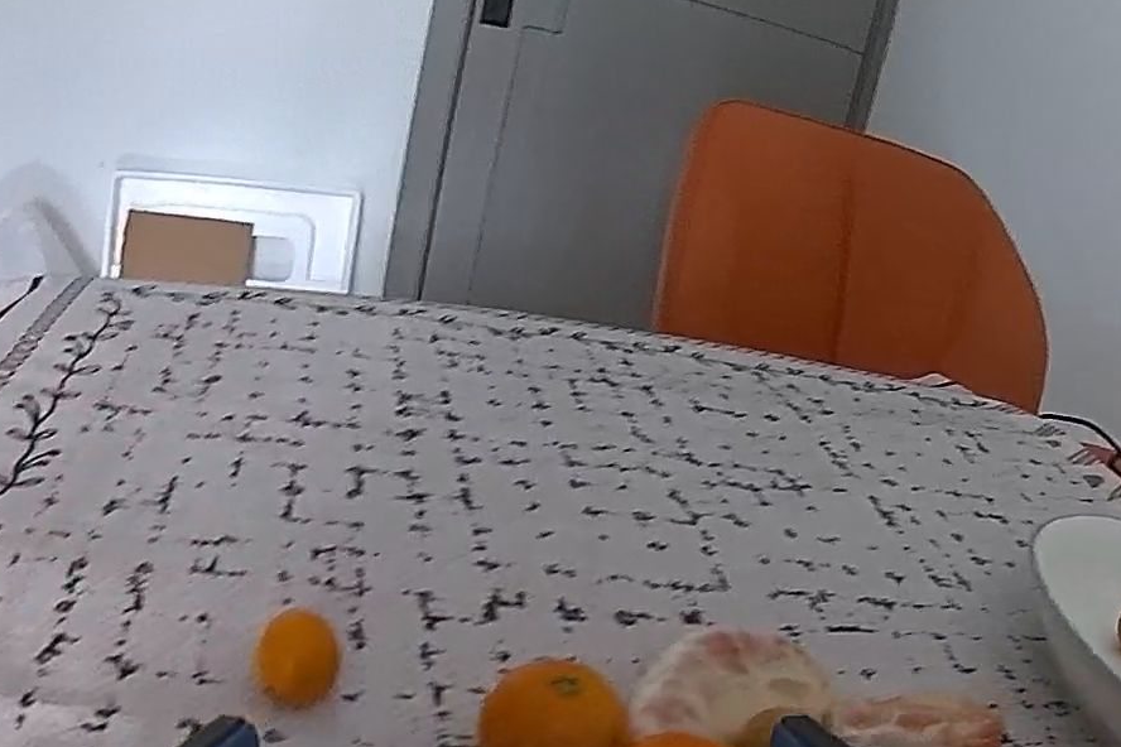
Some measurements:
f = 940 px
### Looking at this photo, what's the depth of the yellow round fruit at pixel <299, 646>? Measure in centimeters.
24.3 cm.

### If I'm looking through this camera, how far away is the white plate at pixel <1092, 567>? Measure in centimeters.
37.2 cm.

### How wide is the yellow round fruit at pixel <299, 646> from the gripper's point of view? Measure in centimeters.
2.2 cm.

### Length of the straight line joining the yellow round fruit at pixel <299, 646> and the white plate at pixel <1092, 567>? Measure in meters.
0.345 m.

